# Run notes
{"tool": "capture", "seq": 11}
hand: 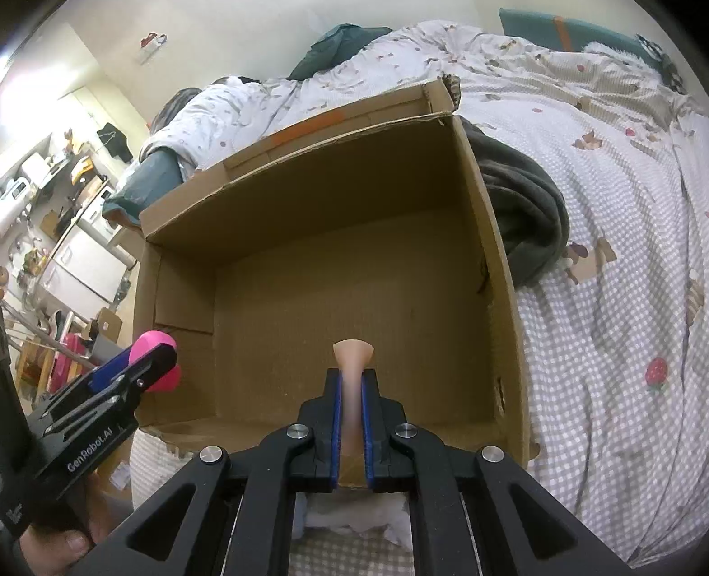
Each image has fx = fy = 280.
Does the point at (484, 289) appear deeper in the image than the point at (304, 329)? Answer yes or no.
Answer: no
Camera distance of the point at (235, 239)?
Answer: approximately 9.8 inches
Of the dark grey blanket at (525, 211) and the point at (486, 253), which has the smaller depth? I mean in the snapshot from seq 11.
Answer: the point at (486, 253)
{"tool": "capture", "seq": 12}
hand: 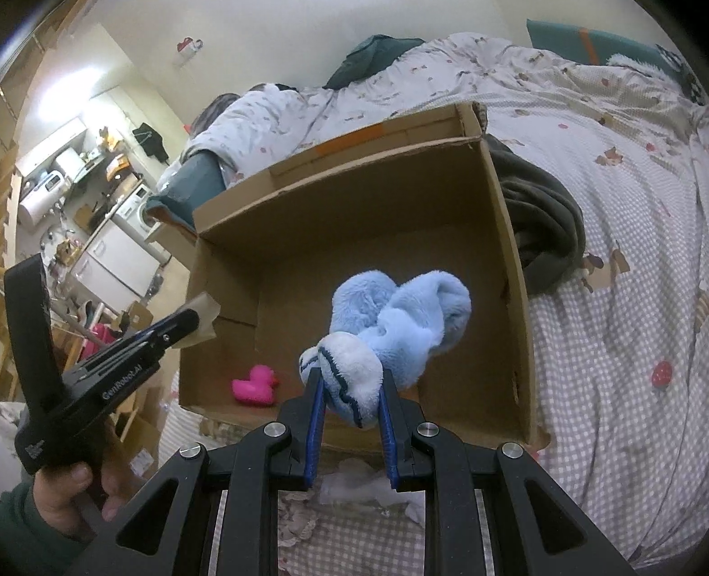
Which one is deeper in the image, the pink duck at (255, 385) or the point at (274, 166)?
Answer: the point at (274, 166)
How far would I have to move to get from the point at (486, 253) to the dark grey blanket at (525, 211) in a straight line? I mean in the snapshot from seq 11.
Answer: approximately 4.0 inches
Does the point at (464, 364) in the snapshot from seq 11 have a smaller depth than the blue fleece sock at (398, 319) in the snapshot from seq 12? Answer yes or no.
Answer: no
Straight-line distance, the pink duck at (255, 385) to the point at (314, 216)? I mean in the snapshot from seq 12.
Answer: approximately 7.0 inches
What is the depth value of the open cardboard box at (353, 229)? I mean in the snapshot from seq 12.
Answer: approximately 10.6 inches
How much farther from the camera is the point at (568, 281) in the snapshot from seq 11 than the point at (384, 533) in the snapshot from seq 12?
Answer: 1.9 inches
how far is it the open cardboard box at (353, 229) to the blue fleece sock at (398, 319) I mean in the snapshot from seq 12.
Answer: approximately 6.0 inches
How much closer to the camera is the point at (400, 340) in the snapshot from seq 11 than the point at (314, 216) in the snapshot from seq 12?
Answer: 1.4 inches
